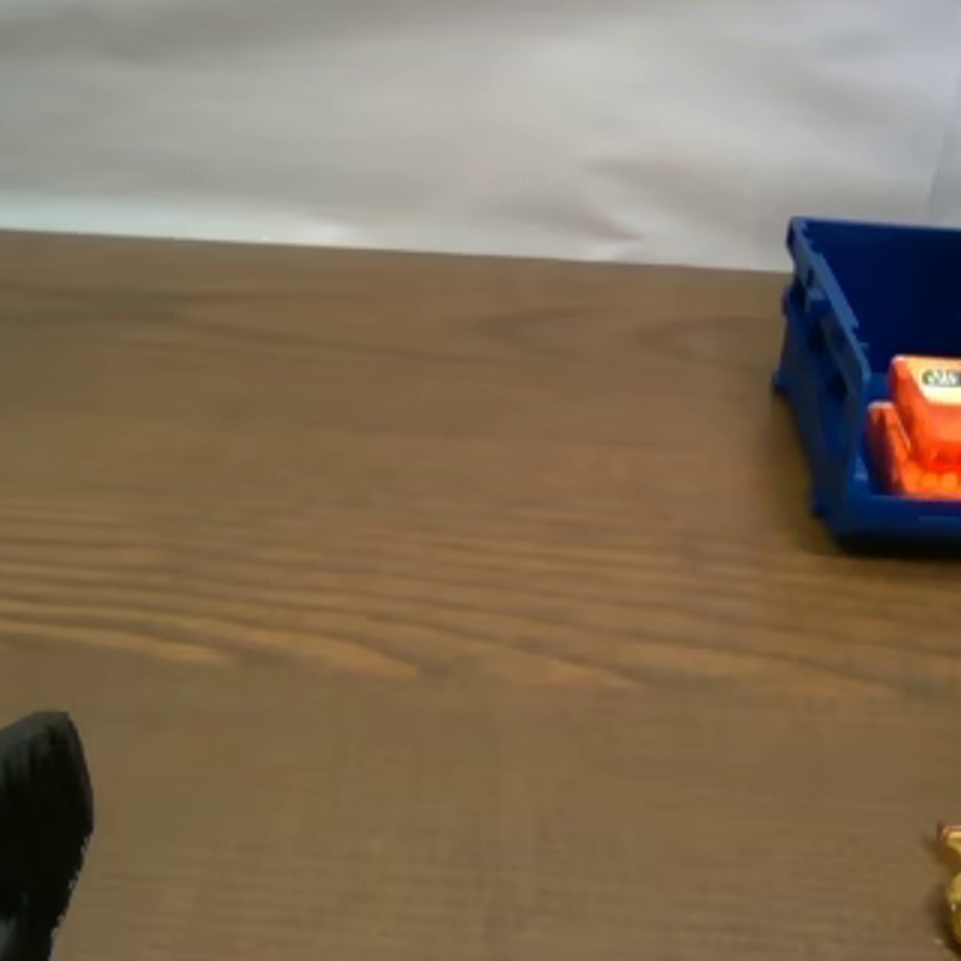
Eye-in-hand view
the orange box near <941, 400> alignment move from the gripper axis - right 15.7 cm / down 9.5 cm
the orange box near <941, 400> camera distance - 40.1 cm
